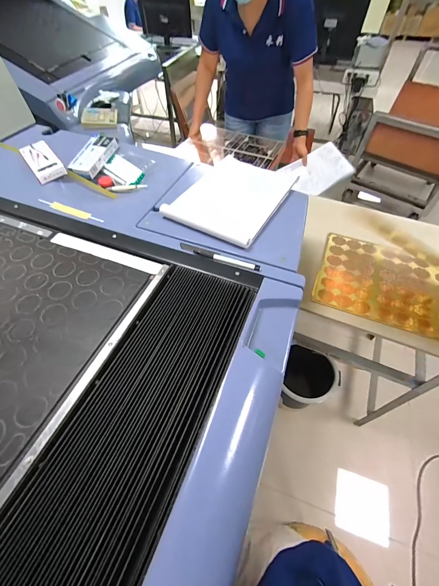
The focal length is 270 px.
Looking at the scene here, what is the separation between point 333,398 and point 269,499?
1.749ft

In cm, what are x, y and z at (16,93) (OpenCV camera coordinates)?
(-62.4, -61.3, 82.0)

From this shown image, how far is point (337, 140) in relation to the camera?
225.4 cm

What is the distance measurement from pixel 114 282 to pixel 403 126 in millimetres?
1956

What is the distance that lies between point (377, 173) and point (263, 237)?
2.407 m

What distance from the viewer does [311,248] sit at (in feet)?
2.883

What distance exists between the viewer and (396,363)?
45.53 inches

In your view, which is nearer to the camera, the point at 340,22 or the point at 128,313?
the point at 128,313

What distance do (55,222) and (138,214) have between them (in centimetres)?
18.3

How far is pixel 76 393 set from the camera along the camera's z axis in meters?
0.375

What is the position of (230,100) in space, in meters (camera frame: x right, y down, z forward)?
(0.054, -0.944, 1.311)

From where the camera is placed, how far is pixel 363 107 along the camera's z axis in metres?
2.090

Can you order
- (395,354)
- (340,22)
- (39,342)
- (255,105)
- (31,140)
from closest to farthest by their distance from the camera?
(39,342) < (31,140) < (395,354) < (255,105) < (340,22)

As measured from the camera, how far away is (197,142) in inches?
54.79

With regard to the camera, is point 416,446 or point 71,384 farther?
point 416,446

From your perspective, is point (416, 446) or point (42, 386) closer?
point (42, 386)

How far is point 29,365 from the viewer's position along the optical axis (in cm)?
40.3

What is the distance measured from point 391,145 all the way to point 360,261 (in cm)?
139.6

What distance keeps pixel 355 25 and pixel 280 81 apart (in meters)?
1.334

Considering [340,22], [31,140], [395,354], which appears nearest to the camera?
[31,140]

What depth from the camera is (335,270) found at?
797mm

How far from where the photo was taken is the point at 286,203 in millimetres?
615

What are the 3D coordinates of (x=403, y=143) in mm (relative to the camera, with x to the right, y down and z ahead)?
(1178, -958, 1706)
